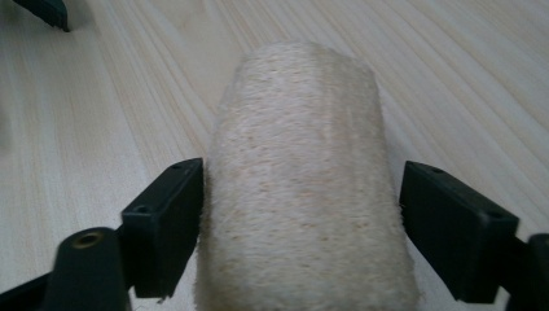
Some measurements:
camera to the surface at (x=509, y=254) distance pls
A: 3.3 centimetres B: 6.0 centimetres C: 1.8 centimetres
B
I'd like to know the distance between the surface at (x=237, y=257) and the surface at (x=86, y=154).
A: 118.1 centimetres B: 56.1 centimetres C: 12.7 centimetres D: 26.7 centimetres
C
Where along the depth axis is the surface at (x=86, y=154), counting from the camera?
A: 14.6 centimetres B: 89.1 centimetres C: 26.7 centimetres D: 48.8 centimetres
A
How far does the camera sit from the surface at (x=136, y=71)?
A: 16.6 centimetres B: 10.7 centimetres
A
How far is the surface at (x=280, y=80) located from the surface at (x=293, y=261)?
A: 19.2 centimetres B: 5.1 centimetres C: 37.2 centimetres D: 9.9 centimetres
B
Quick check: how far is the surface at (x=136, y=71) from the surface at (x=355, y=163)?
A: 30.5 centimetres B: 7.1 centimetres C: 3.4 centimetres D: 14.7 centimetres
D
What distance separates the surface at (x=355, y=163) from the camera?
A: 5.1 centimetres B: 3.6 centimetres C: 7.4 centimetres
C
